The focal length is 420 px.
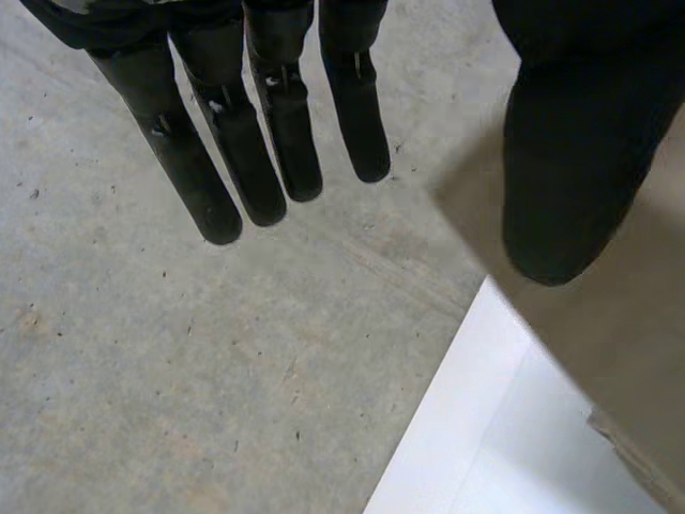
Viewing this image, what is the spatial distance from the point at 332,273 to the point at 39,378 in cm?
32.8

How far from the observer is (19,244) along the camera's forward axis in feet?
1.498

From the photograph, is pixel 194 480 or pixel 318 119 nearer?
pixel 194 480

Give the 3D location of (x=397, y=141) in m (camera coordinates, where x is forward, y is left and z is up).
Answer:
(0.518, -0.067, 0.147)

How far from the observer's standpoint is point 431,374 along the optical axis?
0.475 metres

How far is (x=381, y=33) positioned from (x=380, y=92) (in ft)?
0.274

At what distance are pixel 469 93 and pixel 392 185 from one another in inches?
6.48

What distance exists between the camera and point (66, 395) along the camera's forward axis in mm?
436

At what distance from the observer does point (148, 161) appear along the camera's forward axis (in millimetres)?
485

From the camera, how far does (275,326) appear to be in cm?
46.8

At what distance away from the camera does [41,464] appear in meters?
0.424

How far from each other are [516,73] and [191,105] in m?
0.419

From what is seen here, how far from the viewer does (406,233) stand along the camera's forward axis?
0.500 metres

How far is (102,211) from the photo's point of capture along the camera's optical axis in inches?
18.53

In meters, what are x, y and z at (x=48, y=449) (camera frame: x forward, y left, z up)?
(0.426, 0.302, -0.193)
